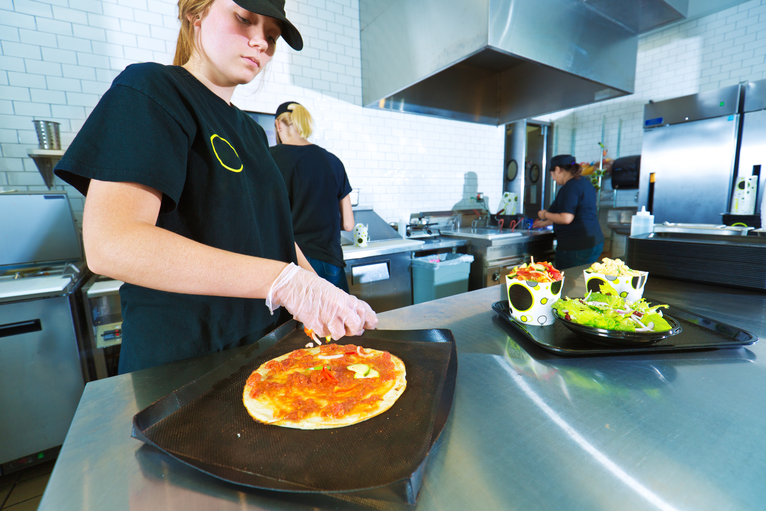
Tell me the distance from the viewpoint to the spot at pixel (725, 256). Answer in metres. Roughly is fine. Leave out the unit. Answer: 1.04
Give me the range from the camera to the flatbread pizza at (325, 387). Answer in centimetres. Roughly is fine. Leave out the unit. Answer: 63
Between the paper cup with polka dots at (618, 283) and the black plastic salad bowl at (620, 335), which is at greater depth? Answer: paper cup with polka dots
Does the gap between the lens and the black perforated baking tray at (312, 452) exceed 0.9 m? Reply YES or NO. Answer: NO
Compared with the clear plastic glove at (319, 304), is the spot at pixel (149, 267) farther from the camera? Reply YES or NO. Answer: NO
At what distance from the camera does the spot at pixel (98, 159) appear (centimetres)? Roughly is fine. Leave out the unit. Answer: 54
